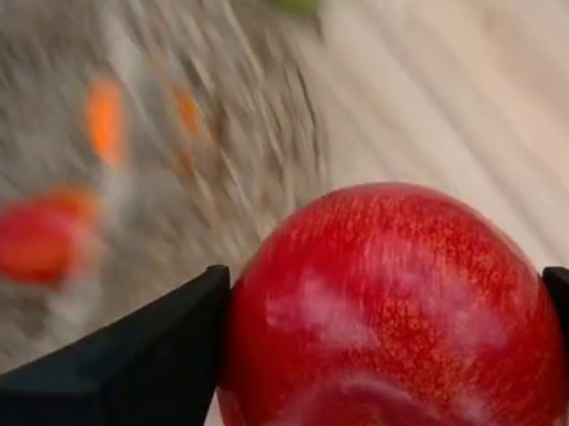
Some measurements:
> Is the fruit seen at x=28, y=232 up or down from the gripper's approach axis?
down
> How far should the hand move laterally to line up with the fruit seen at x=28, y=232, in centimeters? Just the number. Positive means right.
-21.6
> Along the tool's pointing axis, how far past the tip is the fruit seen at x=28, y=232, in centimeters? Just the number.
17.4
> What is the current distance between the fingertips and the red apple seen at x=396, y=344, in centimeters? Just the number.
3.3
